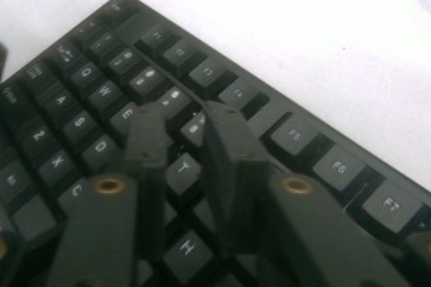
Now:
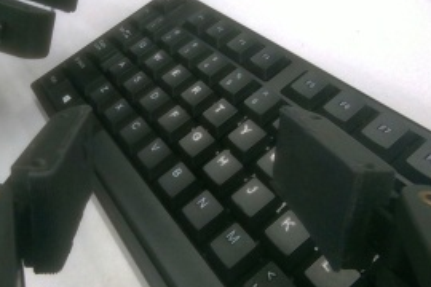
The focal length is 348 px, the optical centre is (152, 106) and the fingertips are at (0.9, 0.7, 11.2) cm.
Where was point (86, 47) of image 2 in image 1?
[18, 73]
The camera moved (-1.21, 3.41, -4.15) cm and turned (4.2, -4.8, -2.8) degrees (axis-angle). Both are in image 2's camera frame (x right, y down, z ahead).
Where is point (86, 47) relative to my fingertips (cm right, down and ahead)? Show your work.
Match in image 1: (18, 73)
Lens distortion: small
With the camera's turn undone = (18, 73) rotated by (-4.2, 4.8, 2.8) degrees = (52, 94)
Disparity in y = 94 - 47 = 47 px
Pixels from centre = 94 - 106 = -12 px
Depth = (focal length * move down - pixels from centre * move ahead) / disparity = (348 * 3.41 - (-12) * (-4.15)) / 47 = (1186.68 - 49.8) / 47 = 1136.88 / 47 = 24.2 cm
Right of the camera = (x - centre x) * depth / focal length = (86 - 152) * 24.2 / 348 = -4.6 cm
Down from the camera = (y - centre y) * depth / focal length = (47 - 106) * 24.2 / 348 = -4.1 cm
From the fingertips = (right, down, depth) - fingertips = (-4.6, -4.1, 24.2) - (0.9, 0.7, 11.2) = (-5.5, -4.8, 13.0) cm
Is that point where the fingertips would close? no
